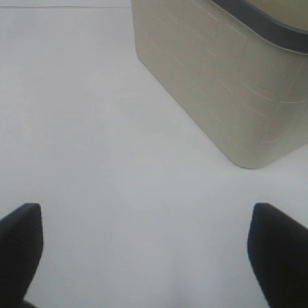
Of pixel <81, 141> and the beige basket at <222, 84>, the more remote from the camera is pixel <81, 141>.
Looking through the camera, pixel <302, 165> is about 0.43 m away.
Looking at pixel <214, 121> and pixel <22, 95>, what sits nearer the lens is pixel <214, 121>.
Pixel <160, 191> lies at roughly 0.40 m from the camera.
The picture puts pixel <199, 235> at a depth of 0.37 m.
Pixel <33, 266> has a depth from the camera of 0.11 m.
